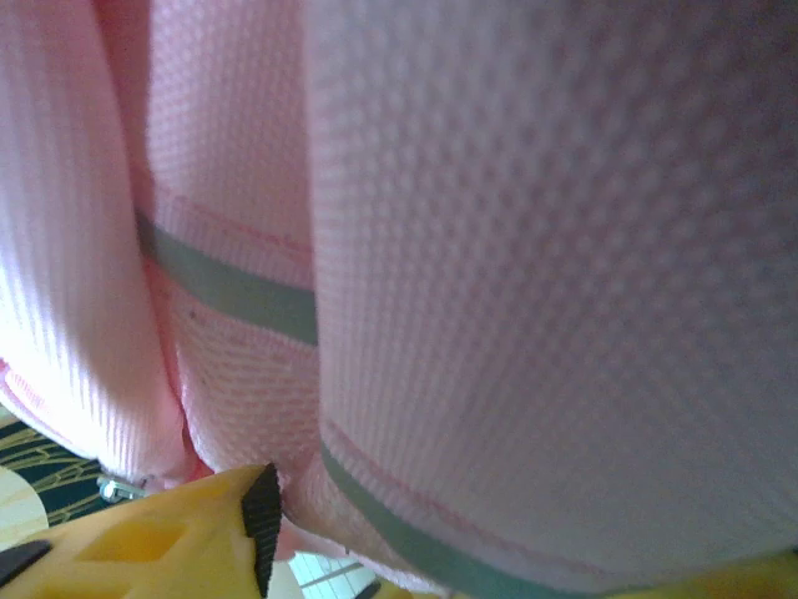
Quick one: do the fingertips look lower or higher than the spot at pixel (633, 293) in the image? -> lower
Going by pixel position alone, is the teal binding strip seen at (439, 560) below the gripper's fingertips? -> yes
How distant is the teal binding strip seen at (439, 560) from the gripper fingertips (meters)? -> approximately 0.021 m
